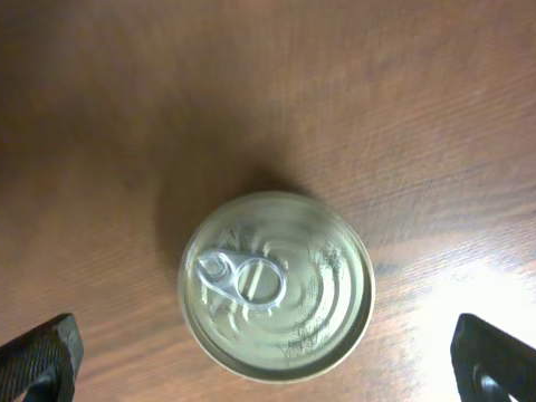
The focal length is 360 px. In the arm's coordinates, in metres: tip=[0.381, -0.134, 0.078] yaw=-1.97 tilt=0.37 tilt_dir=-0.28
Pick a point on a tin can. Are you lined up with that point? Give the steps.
Tin can: pixel (277, 284)
Where the gripper would land: (274, 278)
Offset right in the image ≈ 0.001 m
Offset up in the image ≈ -0.002 m
Image right, in the arm's axes = (cos(yaw), sin(yaw)) = (cos(-1.97), sin(-1.97)) = (-0.389, -0.921)
Image up, in the arm's axes = (-sin(yaw), cos(yaw)) = (0.921, -0.389)
Move = offset right × image right + offset up × image up = 0.001 × (-0.389, -0.921) + (-0.002) × (0.921, -0.389) = (-0.002, 0.000) m
New position = tip + move = (0.381, -0.134) + (-0.002, 0.000) = (0.379, -0.134) m
Distance to move = √((-0.002)² + 0.000²) = 0.002 m
Lined up (within 0.02 m)? 0.002 < 0.02, so yes
